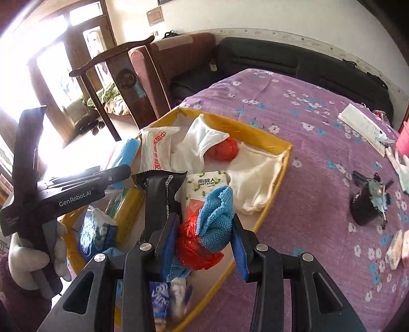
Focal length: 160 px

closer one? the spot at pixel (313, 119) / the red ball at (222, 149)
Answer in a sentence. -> In this photo, of the spot at pixel (313, 119) and the red ball at (222, 149), the one closer to the camera is the red ball at (222, 149).
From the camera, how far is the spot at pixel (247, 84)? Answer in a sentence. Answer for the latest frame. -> From the lens, the spot at pixel (247, 84) is about 42.7 cm away.
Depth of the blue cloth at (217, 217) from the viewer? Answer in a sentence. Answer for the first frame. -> The range from the camera to the blue cloth at (217, 217) is 9.8 cm.
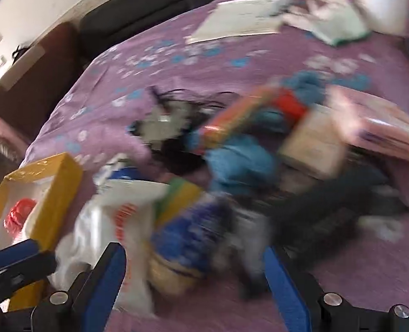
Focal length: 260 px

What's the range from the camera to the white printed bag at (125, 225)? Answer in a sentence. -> The white printed bag at (125, 225) has a depth from the camera of 19.1 cm.
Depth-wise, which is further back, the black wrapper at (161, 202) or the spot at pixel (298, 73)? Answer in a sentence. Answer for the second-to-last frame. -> Between the black wrapper at (161, 202) and the spot at pixel (298, 73), the more distant from the lens is the spot at pixel (298, 73).
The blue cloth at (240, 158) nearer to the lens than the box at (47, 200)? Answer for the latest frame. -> yes
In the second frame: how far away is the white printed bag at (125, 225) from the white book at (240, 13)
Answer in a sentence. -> The Euclidean distance from the white book at (240, 13) to the white printed bag at (125, 225) measures 46.5 cm.
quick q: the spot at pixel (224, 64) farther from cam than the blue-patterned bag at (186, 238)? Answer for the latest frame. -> yes
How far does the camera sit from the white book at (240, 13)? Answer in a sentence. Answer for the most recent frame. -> The white book at (240, 13) is at a depth of 45.3 cm.
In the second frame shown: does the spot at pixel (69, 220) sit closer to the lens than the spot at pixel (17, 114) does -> yes
